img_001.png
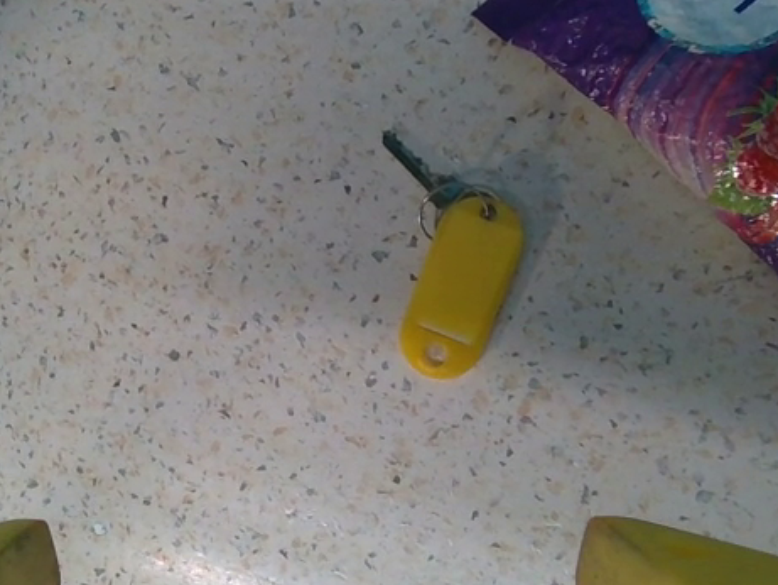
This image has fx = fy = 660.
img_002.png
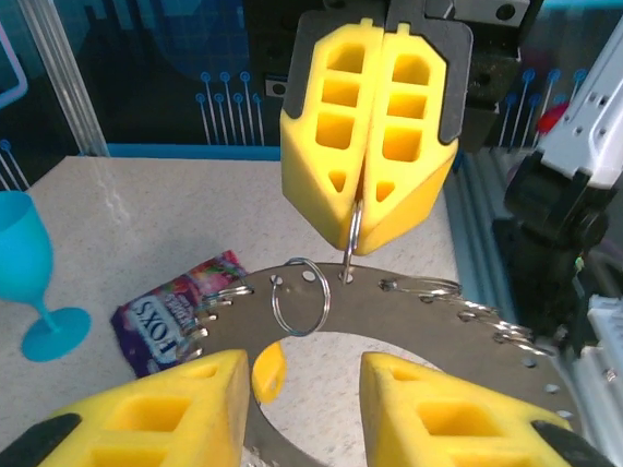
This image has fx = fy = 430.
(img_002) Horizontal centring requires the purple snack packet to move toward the right.
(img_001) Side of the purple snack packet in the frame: right.
